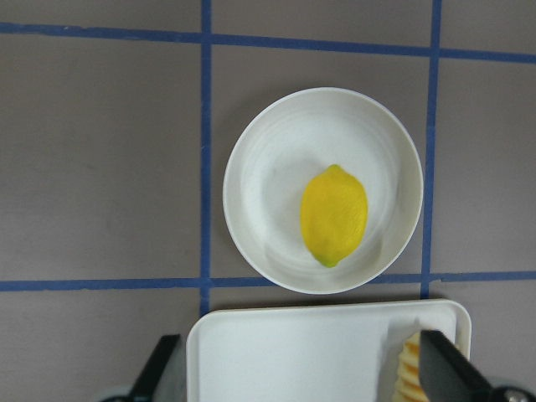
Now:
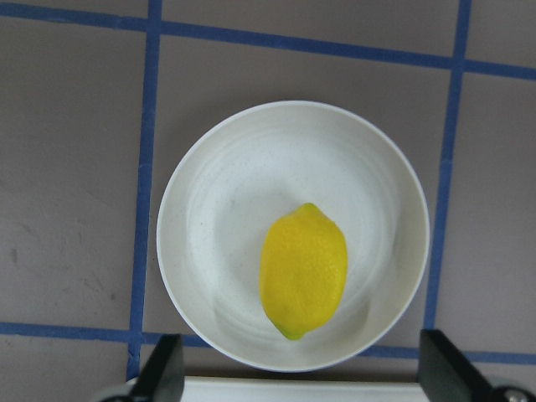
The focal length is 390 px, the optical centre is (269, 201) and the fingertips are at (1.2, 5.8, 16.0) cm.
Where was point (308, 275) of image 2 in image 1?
[341, 214]
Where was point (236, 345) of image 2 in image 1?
[284, 278]
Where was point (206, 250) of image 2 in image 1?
[256, 209]
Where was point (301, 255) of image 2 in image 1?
[335, 199]
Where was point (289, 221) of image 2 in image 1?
[322, 177]
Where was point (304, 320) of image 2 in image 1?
[339, 247]
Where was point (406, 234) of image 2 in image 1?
[406, 185]
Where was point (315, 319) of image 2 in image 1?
[347, 246]
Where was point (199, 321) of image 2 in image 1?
[257, 262]
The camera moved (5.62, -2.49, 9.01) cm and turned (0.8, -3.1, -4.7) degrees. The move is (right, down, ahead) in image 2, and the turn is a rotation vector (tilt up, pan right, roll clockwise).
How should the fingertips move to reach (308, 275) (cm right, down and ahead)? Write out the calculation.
In image 1: (341, 214)
Lens distortion: small
Without the rotation = (341, 214) rotated by (-0.8, 3.1, 4.7) degrees = (362, 226)
Shift in x = 362 - 308 = 54 px
Pixels from centre = 362 - 269 = 93 px
Depth = (focal length × move right - pixels from centre × move ahead) / shift = (390 × 5.62 - 93 × 9.01) / 54 = (2191.8 - 837.93) / 54 = 1353.87 / 54 = 25.1 cm
Right of the camera = (x - centre x) × depth / focal length = (308 - 269) × 25.1 / 390 = 2.5 cm
Down from the camera = (y - centre y) × depth / focal length = (275 - 201) × 25.1 / 390 = 4.8 cm
Offset = (right, down, depth) - fingertips = (2.5, 4.8, 25.1) - (1.2, 5.8, 16.0) = (1.3, -1.0, 9.1) cm
Would closing now pinch that exact spot? no
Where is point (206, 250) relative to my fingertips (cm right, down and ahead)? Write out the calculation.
In image 1: (256, 209)
Lens distortion: small
Without the rotation = (256, 209) rotated by (-0.8, 3.1, 4.7) degrees = (276, 214)
Shift in x = 276 - 206 = 70 px
Pixels from centre = 276 - 269 = 7 px
Depth = (focal length × move right - pixels from centre × move ahead) / shift = (390 × 5.62 - 7 × 9.01) / 70 = (2191.8 - 63.07) / 70 = 2128.73 / 70 = 30.4 cm
Right of the camera = (x - centre x) × depth / focal length = (206 - 269) × 30.4 / 390 = -4.9 cm
Down from the camera = (y - centre y) × depth / focal length = (250 - 201) × 30.4 / 390 = 3.8 cm
Offset = (right, down, depth) - fingertips = (-4.9, 3.8, 30.4) - (1.2, 5.8, 16.0) = (-6.1, -2.0, 14.4) cm
Would closing now pinch that exact spot? no
